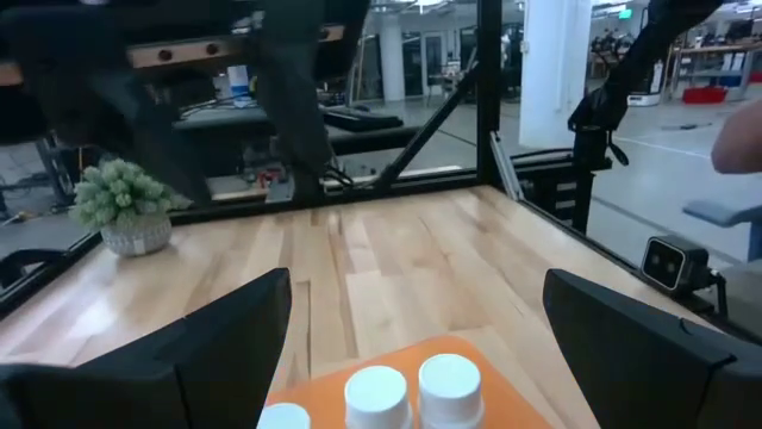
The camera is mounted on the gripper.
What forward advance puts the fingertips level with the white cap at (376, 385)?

8.1 centimeters

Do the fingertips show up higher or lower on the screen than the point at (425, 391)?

higher

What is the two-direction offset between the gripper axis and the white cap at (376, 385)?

1.5 centimeters to the left and 11.2 centimeters down

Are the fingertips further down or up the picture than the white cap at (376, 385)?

up

